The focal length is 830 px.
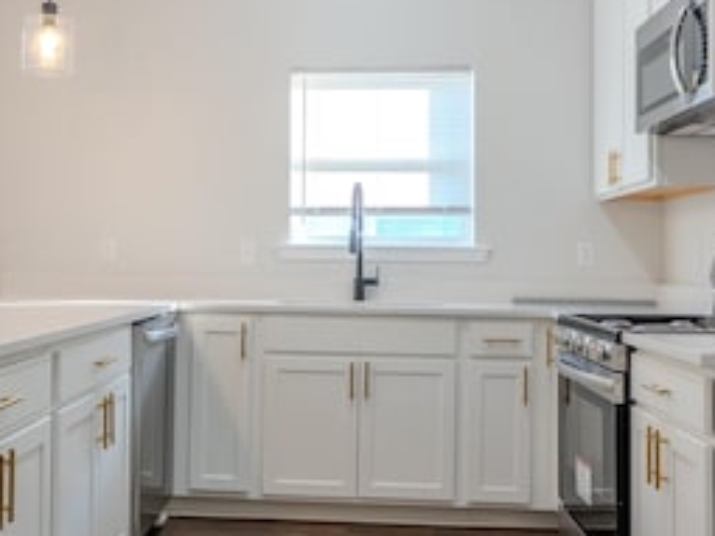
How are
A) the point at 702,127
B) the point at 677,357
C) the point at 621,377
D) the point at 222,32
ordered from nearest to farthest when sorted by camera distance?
the point at 677,357 → the point at 621,377 → the point at 702,127 → the point at 222,32

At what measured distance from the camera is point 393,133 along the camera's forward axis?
4.05 m

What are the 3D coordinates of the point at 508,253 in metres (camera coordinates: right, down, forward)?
(0.69, -0.07, 3.98)

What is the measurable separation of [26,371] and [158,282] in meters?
2.12

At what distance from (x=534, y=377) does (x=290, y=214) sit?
1367mm

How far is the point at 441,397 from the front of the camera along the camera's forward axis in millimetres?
3413

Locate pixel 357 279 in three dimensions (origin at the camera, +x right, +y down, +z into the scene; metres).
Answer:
(-0.01, 0.05, 3.82)

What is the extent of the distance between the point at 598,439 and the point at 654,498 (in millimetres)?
398

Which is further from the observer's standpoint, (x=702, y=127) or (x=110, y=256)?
(x=110, y=256)

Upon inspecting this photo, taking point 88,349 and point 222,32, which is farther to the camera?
point 222,32

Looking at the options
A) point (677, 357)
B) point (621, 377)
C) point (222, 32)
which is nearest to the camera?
point (677, 357)

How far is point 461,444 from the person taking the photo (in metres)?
3.42

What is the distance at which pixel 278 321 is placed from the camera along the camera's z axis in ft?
11.2

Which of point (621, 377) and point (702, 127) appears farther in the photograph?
point (702, 127)

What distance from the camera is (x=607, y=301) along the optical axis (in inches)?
154

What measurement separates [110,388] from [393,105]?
7.01 feet

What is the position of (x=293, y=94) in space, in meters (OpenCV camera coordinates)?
(-0.33, -0.85, 4.00)

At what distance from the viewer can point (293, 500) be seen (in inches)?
137

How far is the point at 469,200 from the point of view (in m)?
4.02

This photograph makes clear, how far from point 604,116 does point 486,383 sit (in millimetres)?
1327

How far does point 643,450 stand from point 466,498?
1.13 meters

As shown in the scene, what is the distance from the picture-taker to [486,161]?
3.98 meters

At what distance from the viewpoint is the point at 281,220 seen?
13.1ft
